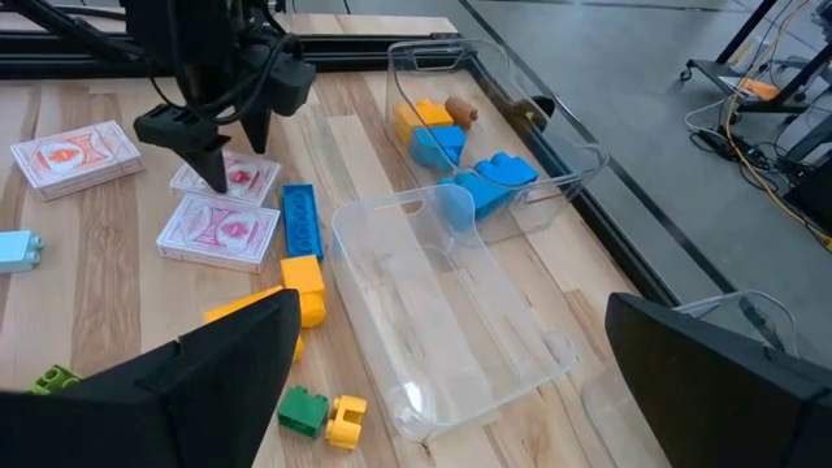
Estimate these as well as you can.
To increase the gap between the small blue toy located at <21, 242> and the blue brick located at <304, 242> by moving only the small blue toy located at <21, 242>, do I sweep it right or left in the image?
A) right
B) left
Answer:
B
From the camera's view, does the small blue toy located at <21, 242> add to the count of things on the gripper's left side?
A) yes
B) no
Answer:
A
